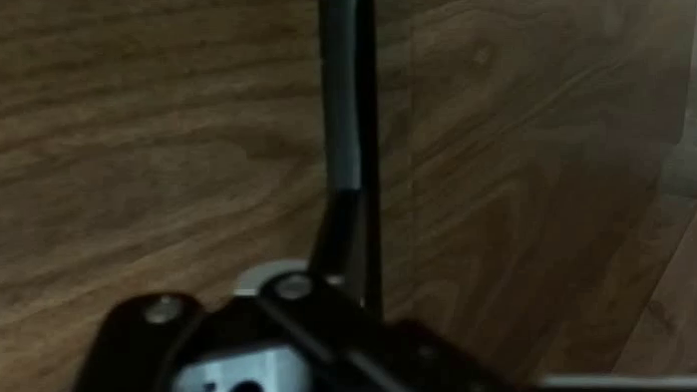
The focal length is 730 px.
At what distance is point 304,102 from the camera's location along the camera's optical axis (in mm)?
203

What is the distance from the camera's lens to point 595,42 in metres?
0.44

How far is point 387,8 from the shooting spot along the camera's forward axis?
0.757ft

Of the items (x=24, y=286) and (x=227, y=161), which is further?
(x=227, y=161)

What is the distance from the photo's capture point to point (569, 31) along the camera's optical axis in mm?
395

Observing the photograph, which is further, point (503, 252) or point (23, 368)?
point (503, 252)

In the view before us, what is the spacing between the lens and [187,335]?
0.11m

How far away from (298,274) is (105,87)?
2.36 inches

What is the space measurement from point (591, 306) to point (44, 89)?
487mm

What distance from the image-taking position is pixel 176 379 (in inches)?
3.96

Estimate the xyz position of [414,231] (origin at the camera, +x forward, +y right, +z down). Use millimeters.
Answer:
(282, 26, 14)

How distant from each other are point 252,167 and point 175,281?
1.34 inches

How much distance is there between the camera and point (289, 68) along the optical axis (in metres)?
0.20

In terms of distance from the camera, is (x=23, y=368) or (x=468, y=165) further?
(x=468, y=165)

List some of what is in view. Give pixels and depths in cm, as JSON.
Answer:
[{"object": "dark bar handle", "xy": [338, 27], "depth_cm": 15.8}]

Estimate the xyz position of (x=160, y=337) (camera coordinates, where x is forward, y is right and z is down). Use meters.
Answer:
(0.107, -0.026, 0.019)

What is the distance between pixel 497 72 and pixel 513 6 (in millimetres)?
31

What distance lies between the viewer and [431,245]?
298 millimetres
